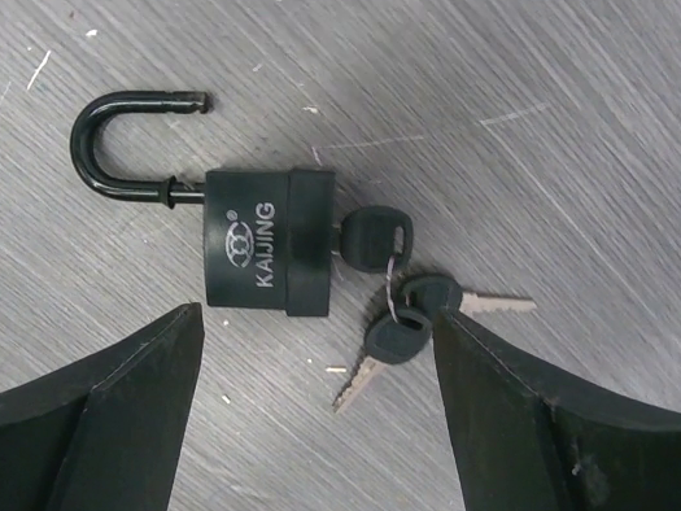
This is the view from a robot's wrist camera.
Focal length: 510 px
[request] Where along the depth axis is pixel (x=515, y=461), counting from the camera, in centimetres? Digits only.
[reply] 8.9
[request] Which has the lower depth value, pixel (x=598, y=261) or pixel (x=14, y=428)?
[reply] pixel (x=14, y=428)
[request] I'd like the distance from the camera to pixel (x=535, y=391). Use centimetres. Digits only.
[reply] 8.6
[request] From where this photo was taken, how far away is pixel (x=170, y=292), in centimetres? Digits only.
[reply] 21.4
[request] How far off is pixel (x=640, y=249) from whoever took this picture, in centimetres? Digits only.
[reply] 22.8
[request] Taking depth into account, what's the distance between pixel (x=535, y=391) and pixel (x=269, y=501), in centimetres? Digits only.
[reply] 19.6
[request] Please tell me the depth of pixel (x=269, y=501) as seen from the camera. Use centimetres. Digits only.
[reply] 24.3
